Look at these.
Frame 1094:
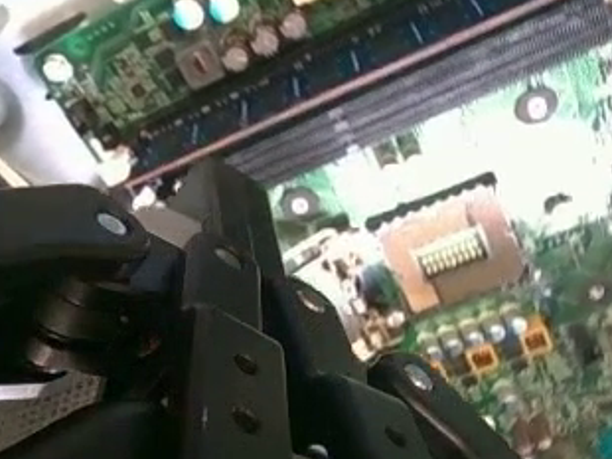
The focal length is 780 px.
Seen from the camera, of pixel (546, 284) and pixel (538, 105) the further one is pixel (546, 284).
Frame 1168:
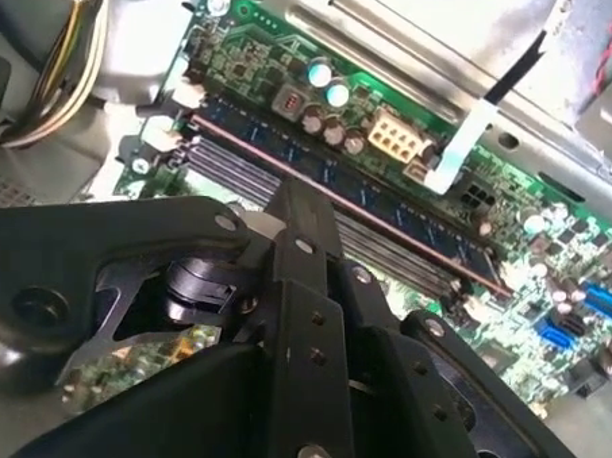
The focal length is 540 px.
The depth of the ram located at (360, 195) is 19.6 cm.
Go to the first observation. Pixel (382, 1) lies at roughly 21.4 cm from the camera.
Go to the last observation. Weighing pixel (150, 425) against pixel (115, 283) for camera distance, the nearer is pixel (150, 425).
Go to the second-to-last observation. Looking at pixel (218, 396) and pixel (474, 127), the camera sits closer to pixel (218, 396).
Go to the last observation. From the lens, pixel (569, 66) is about 21.1 cm away.
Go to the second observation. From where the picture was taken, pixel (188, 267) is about 10.5 cm away.
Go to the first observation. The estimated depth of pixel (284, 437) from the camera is 8.3 cm.
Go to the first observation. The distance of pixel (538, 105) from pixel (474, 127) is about 1.8 cm.
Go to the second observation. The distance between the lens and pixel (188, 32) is 19.1 cm.
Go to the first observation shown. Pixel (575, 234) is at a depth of 26.3 cm.
